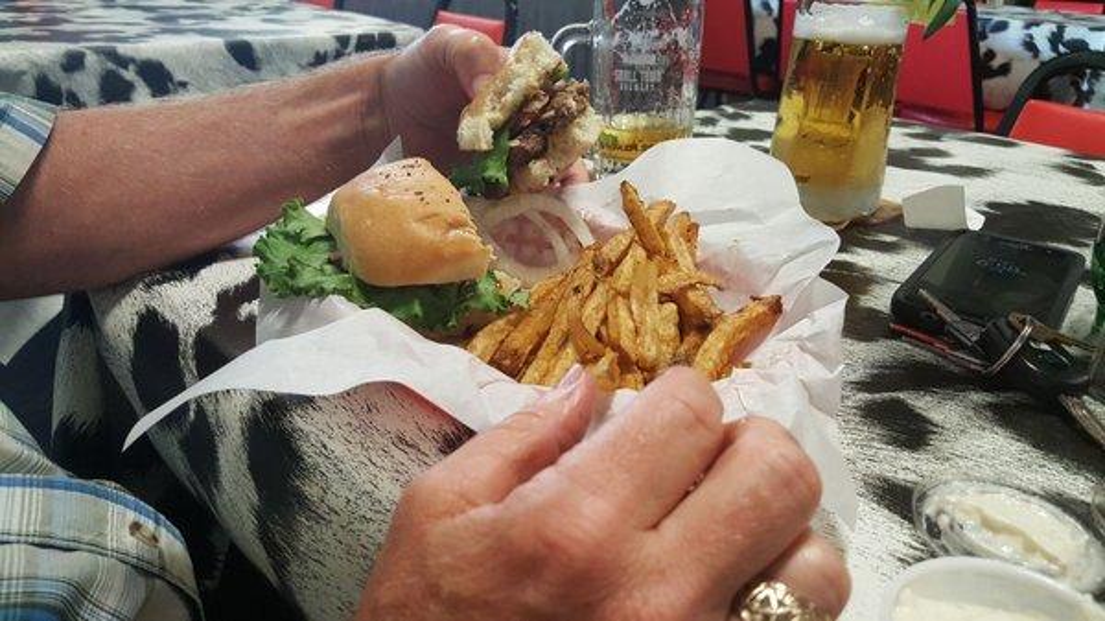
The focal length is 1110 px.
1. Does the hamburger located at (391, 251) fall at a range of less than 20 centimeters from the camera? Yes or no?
no
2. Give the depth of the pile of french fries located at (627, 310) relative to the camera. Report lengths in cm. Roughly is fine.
52 centimeters
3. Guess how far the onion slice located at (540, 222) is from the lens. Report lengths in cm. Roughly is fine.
62 centimeters
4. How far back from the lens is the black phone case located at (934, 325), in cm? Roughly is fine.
56 centimeters
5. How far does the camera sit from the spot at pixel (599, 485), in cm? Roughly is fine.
34 centimeters
